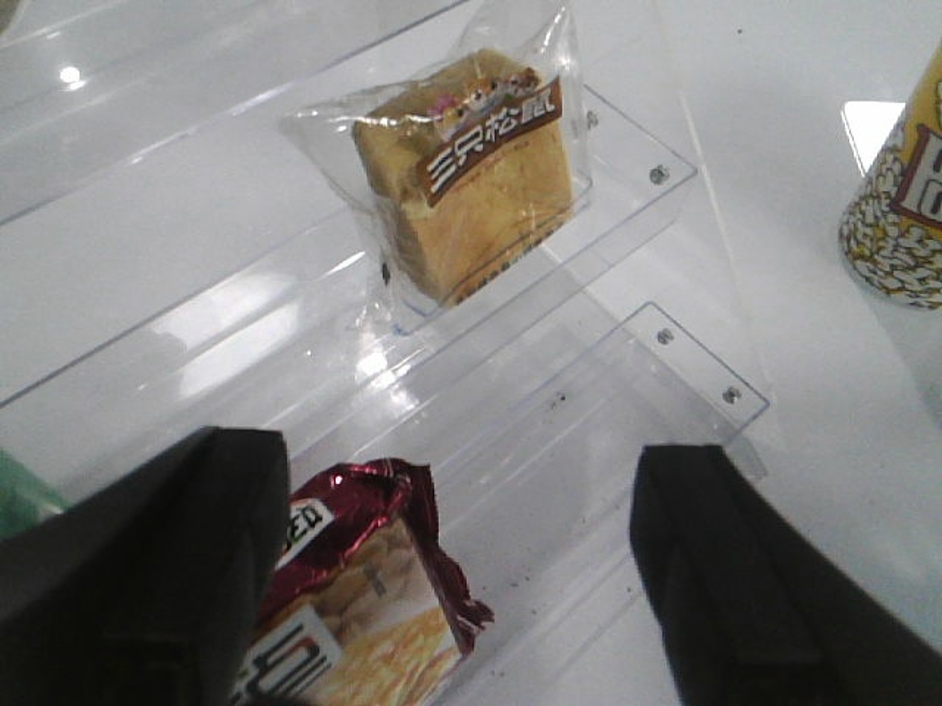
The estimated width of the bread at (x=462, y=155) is 76 millimetres.
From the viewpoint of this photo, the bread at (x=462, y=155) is 241 millimetres away.
